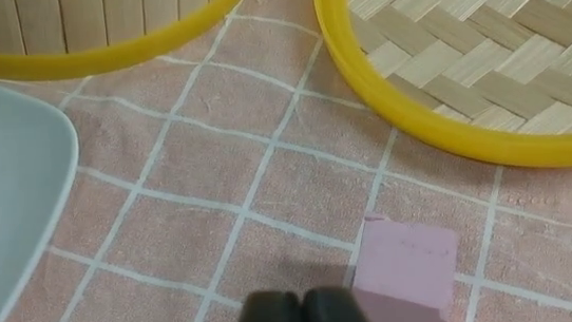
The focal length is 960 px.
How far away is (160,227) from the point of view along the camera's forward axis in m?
0.388

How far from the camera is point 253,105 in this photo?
43.4 cm

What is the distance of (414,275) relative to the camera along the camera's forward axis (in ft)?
1.105

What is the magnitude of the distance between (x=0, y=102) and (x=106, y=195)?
0.061 m

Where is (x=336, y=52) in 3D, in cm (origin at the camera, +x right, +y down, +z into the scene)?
(2.3, -5.1, 44.3)

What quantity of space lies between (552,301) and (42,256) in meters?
0.198

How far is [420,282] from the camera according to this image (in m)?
0.335

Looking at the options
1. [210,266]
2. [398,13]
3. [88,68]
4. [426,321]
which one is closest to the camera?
[426,321]

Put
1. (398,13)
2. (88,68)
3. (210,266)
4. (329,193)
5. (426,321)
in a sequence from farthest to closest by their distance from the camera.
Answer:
(398,13) > (88,68) > (329,193) > (210,266) > (426,321)

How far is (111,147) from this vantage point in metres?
0.414

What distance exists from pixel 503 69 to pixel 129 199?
0.588 ft

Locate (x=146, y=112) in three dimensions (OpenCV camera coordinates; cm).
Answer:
(-6.3, -2.2, 42.8)

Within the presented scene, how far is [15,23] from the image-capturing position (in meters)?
0.415

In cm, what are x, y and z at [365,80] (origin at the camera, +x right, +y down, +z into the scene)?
(3.6, -3.6, 43.0)

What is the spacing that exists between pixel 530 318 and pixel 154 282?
143 millimetres

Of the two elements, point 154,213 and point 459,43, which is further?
point 459,43

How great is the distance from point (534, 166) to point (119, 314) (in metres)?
0.178

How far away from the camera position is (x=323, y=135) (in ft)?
1.390

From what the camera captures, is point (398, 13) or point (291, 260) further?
point (398, 13)

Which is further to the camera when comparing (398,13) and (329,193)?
(398,13)

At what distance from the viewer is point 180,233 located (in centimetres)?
38.6

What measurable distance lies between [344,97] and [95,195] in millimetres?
122

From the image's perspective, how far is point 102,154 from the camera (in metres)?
0.411
